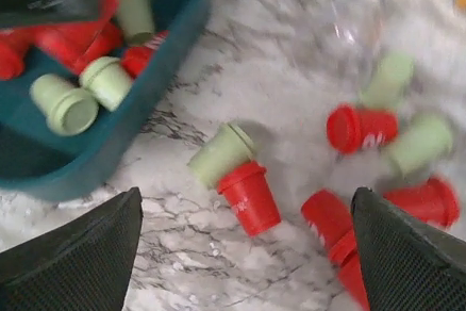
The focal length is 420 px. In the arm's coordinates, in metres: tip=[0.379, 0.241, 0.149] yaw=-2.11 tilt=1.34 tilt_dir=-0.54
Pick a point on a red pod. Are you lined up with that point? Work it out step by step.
Red pod: at (353, 128)
Where the gripper would land if lowered straight down: (246, 274)
Error right in the picture ≈ 0.073 m
Error up in the picture ≈ 0.090 m
Picture right, in the arm's axes = (cos(yaw), sin(yaw)) = (cos(-2.11), sin(-2.11)) = (-0.513, -0.858)
Picture up, in the arm's axes = (-sin(yaw), cos(yaw)) = (0.858, -0.513)
Move = error right × picture right + error up × picture up = 0.073 × (-0.513, -0.858) + 0.090 × (0.858, -0.513) = (0.040, -0.109) m
New position = tip + move = (0.379, 0.241) + (0.040, -0.109) = (0.419, 0.132) m
Length of the move = √(0.040² + (-0.109)²) = 0.116 m
Lined up (within 0.02 m)? 0.116 ≥ 0.02, so no
